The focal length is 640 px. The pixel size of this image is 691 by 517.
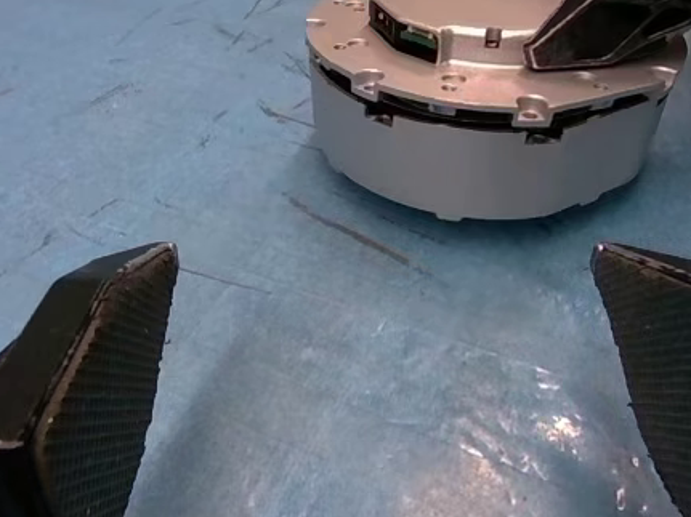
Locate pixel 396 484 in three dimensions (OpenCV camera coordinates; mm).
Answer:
(9, 40, 115)

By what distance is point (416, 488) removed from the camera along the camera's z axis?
0.114 meters

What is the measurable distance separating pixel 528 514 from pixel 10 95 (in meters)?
0.216

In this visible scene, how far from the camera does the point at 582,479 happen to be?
114 millimetres

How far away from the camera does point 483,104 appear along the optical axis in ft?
0.422

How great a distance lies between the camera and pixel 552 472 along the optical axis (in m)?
0.116

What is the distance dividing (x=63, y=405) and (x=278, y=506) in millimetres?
58

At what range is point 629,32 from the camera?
134 millimetres

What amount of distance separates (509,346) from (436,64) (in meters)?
0.065

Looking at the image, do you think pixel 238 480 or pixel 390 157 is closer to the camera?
pixel 238 480

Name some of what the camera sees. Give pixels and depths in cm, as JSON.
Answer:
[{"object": "motor housing", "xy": [486, 140], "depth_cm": 13.5}]

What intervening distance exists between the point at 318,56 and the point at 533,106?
5.3 centimetres

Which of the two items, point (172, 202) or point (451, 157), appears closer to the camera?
point (451, 157)

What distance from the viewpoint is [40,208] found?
17.5 cm

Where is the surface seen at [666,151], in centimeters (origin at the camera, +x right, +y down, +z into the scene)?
(9.3, -3.1, 18.3)

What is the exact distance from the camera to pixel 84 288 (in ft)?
0.258

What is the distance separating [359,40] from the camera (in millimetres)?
154

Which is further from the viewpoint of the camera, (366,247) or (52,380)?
(366,247)
